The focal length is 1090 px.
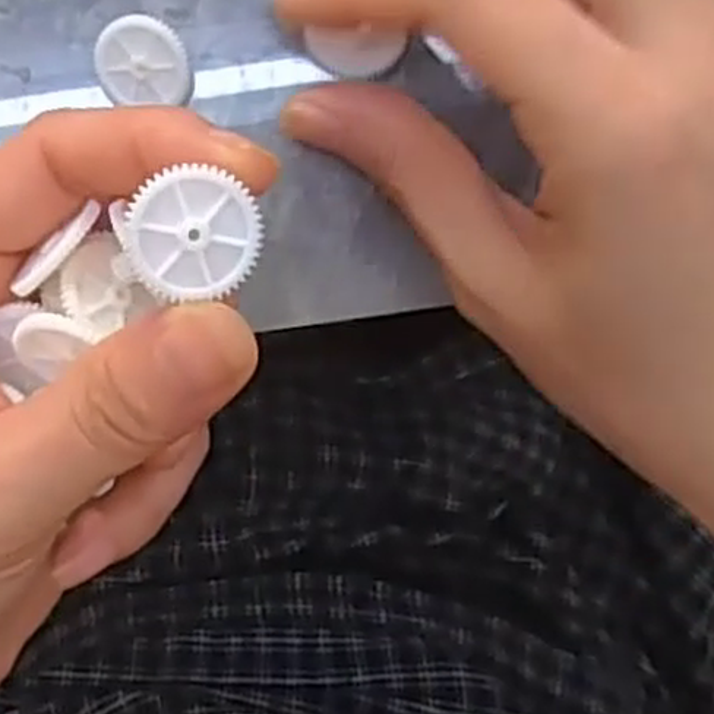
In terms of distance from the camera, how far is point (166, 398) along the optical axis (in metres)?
0.173

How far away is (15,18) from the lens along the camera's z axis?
0.769 ft

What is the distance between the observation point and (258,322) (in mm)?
248

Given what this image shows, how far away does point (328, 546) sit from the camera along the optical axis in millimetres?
370

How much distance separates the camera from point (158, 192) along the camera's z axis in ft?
0.553

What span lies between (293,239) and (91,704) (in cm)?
15.4

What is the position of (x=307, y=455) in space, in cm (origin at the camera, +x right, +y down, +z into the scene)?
(-1.7, 3.2, 36.2)

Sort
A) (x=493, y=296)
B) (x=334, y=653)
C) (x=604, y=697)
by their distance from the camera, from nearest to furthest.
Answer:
(x=493, y=296)
(x=334, y=653)
(x=604, y=697)

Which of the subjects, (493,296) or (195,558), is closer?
(493,296)

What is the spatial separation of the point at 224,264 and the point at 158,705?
0.177 metres

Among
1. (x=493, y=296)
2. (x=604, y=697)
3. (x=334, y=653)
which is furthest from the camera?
(x=604, y=697)

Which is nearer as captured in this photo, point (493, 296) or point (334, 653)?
point (493, 296)

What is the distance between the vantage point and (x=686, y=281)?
0.202 m

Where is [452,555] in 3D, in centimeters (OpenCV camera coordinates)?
(3.1, 6.8, 39.1)

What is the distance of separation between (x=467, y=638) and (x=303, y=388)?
0.315 ft

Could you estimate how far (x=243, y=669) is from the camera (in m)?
0.341

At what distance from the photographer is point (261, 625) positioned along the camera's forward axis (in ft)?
1.134

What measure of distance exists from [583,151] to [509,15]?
0.027 m

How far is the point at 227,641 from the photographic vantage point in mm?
341

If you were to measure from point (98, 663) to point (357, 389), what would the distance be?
0.128 meters

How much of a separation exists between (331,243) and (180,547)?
143 millimetres

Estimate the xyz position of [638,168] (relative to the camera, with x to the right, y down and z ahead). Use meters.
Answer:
(0.047, -0.032, 0.192)
